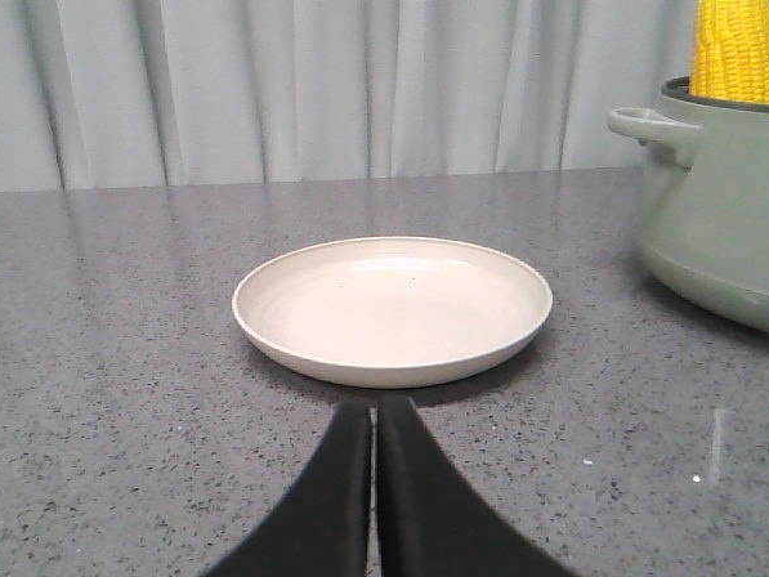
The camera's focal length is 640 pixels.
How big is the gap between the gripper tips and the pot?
13 in
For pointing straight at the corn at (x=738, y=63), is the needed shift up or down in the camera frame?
up
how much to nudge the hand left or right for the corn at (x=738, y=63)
right: 9 in
